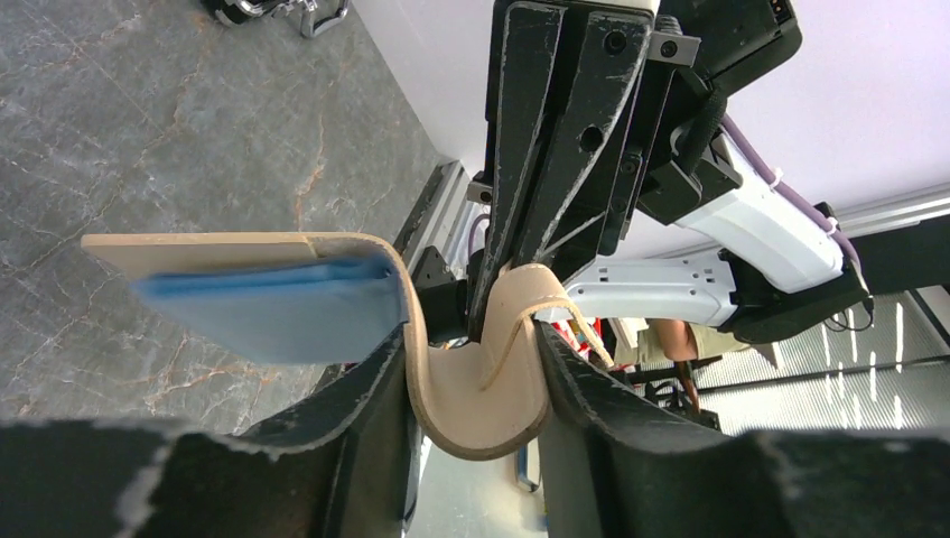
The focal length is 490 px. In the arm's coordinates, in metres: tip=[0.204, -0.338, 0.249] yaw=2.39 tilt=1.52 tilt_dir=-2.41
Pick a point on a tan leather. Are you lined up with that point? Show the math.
Tan leather: at (476, 383)
Spot straight below the gripper: (476, 330)
Gap right in the image ≈ -0.006 m
Gap up in the image ≈ -0.020 m
Image right, in the arm's axes = (cos(yaw), sin(yaw)) = (cos(2.39), sin(2.39)) = (-0.731, 0.683)
Image up, in the arm's axes = (-sin(yaw), cos(yaw)) = (-0.683, -0.731)
Move = gap right × image right + gap up × image up = -0.006 × (-0.731, 0.683) + (-0.020) × (-0.683, -0.731) = (0.018, 0.011) m
Target = tip + move = (0.204, -0.338) + (0.018, 0.011) = (0.222, -0.327) m
Distance to move = √(0.018² + 0.011²) = 0.021 m
Lined up (within 0.02 m)? 0.021 ≥ 0.02, so no
